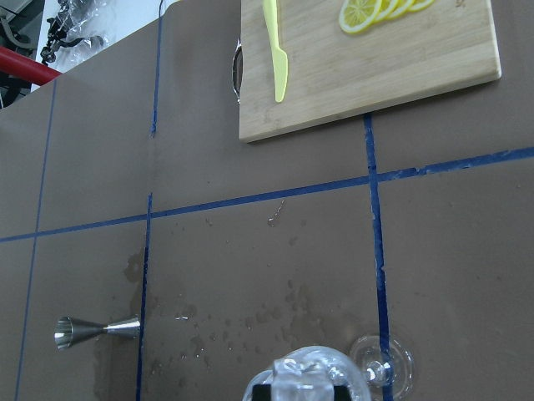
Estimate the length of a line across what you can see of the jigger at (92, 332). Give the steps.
Physical span ≈ 12.5 cm
Opposite edges: (54, 333), (139, 331)
Span in pixels = √((139 - 54)² + (333 - 331)²) = 85 px
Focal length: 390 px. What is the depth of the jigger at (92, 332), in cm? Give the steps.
Distance from the camera = focal length × physical span / span in pixels = 390 × 12.5 / 85 = 57.4 cm
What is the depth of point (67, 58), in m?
1.160
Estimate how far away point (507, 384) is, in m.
0.343
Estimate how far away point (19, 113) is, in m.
1.079
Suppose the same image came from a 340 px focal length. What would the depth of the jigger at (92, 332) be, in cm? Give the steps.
Distance from the camera = focal length × physical span / span in pixels = 340 × 12.5 / 85 = 50.0 cm
